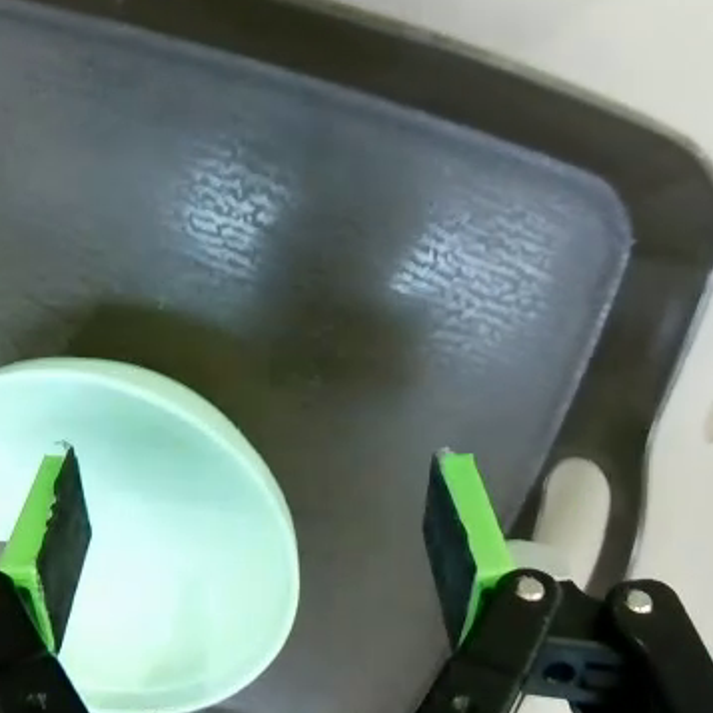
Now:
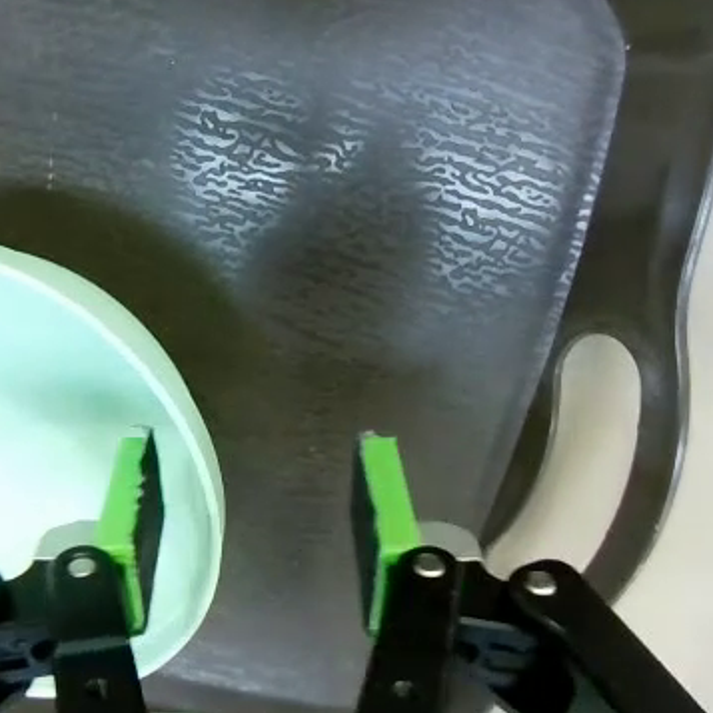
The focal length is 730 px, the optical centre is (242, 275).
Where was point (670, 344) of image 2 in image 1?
[637, 471]
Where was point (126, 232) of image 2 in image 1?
[218, 351]
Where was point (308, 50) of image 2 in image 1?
[384, 224]
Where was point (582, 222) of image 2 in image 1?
[578, 373]
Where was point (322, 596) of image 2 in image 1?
[336, 645]
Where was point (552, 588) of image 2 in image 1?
on the gripper
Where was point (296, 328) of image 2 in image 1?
[346, 437]
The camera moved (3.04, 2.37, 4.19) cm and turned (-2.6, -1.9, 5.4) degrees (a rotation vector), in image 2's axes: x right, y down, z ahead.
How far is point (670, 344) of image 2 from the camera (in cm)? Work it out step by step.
Match in image 1: (637, 471)
Lens distortion: too large to triangulate
Depth by eye ≈ 14.5 cm
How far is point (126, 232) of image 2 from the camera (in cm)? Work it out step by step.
Match in image 1: (218, 351)
Lens distortion: small
Without the rotation = (218, 351) rotated by (2.6, 1.9, -5.4) degrees = (248, 318)
Parallax in x = 248 - 126 = 122 px
Pixels from centre = 248 - 242 = 6 px
Depth = (focal length * move right - pixels from centre * move ahead) / parallax = (730 * 3.04 - 6 * 4.19) / 122 = (2219.2 - 25.14) / 122 = 2194.06 / 122 = 18.0 cm
